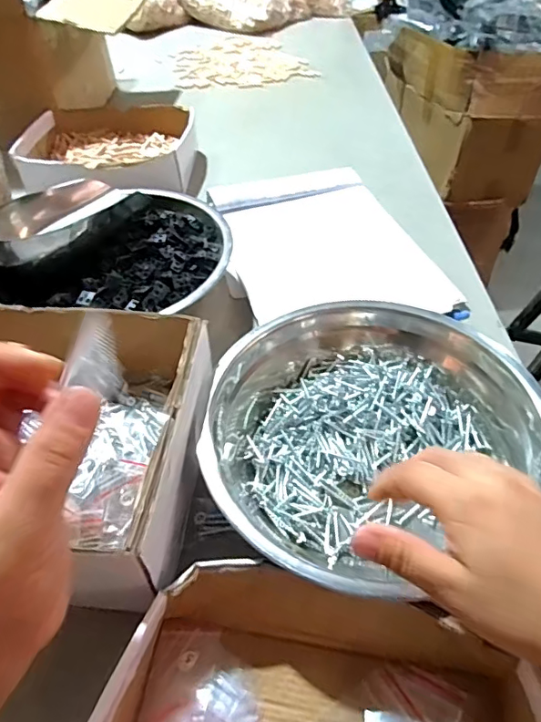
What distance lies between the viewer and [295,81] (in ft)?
3.299

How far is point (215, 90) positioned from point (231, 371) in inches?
31.21

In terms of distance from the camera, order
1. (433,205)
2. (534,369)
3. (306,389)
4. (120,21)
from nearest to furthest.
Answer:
(306,389) < (433,205) < (120,21) < (534,369)

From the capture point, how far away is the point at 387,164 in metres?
0.764

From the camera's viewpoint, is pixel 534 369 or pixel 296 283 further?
pixel 534 369

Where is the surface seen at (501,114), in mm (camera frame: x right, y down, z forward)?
(560, -598, 1248)

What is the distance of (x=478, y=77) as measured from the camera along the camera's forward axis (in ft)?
4.026

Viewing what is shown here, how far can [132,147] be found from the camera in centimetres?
77.2

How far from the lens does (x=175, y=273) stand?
0.491 m

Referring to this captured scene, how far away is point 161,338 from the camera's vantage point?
0.461 m

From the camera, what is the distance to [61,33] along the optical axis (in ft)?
2.543

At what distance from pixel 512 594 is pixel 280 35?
132.4cm

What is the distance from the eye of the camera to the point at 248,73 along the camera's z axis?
104.4 centimetres

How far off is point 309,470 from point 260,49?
106.8cm

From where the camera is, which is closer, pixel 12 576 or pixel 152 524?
pixel 12 576

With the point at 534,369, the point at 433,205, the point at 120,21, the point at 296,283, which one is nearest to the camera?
the point at 296,283

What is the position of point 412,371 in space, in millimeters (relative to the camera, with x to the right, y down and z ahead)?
(123, 9, 445)

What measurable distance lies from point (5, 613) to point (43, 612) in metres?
0.017

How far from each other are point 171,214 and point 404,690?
1.658 ft

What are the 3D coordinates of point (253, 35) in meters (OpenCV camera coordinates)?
(-0.040, -0.772, 1.210)

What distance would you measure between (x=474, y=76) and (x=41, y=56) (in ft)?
3.234

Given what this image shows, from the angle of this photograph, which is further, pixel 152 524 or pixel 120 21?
pixel 120 21

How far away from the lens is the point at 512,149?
1323mm
